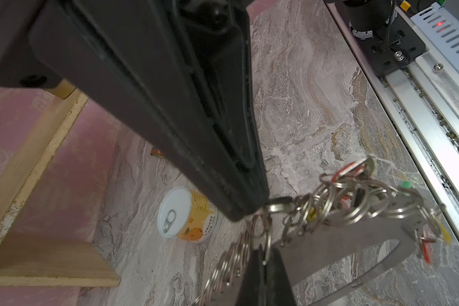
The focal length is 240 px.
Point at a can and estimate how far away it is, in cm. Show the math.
Location: (188, 215)
Endpoints: (159, 209), (216, 220)
Size in pixels = sqrt((216 - 159)**2 + (220 - 209)**2) = 58 px
Real size ~ 9.5 cm
Depth = focal length * real size / size in pixels = 240 * 9.5 / 58 = 39.3 cm
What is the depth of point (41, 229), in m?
0.544
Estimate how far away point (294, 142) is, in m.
0.390
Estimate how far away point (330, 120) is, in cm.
37.1
